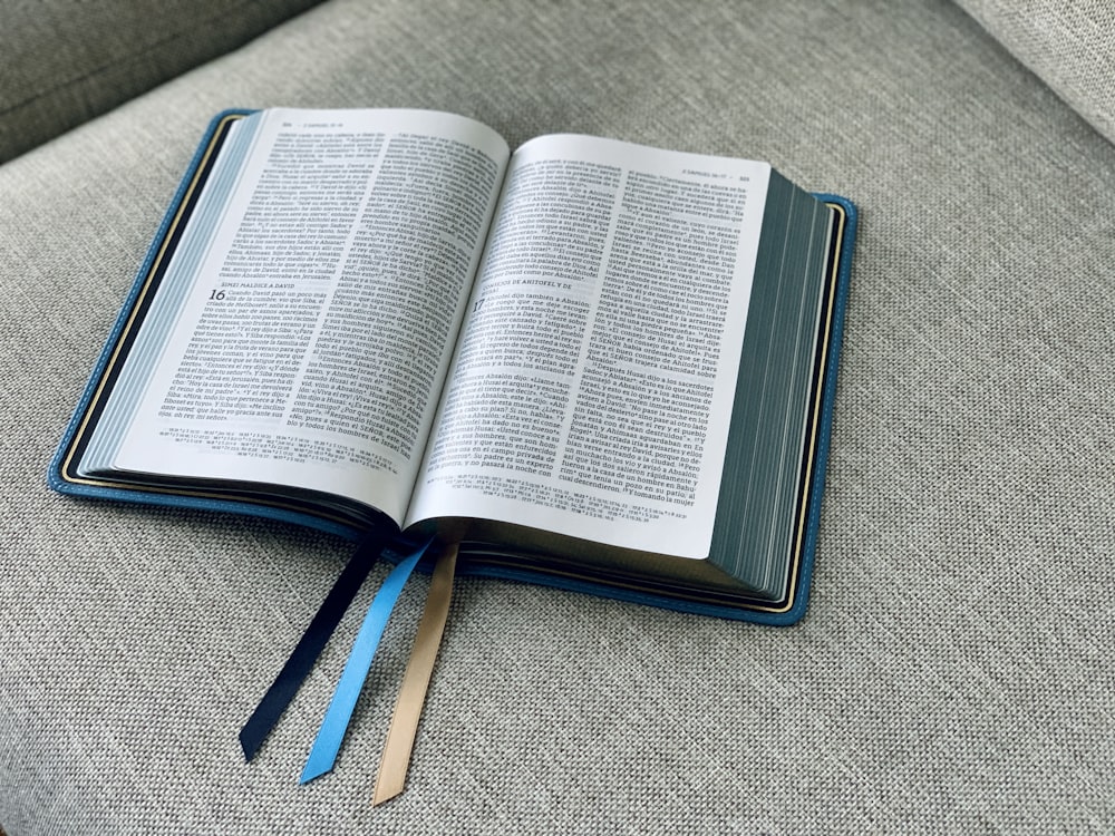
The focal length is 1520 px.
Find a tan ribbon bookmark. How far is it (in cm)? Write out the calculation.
Location: (416, 681)
Endpoints: (383, 802), (454, 543)
Apparent size = sqrt((454 - 383)^2 + (802 - 543)^2) = 269 px
Real size: about 10.3 cm
Depth = focal length * real size / apparent size = 1520 * 10.3 / 269 = 58.2 cm
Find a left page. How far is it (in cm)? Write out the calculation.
Location: (310, 307)
Endpoints: (186, 477), (447, 116)
Apparent size = sqrt((447 - 186)^2 + (477 - 116)^2) = 445 px
Real size: about 18.6 cm
Depth = focal length * real size / apparent size = 1520 * 18.6 / 445 = 63.5 cm
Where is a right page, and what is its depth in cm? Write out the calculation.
Location: (602, 347)
Endpoints: (549, 531), (659, 149)
Apparent size = sqrt((659 - 549)^2 + (531 - 149)^2) = 398 px
Real size: about 16.2 cm
Depth = focal length * real size / apparent size = 1520 * 16.2 / 398 = 61.9 cm
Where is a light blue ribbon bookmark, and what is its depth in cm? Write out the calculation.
Location: (357, 669)
Endpoints: (303, 783), (430, 537)
Apparent size = sqrt((430 - 303)^2 + (783 - 537)^2) = 277 px
Real size: about 10.6 cm
Depth = focal length * real size / apparent size = 1520 * 10.6 / 277 = 58.2 cm
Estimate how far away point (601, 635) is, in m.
0.594
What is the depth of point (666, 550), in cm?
57.6
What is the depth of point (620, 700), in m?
0.580
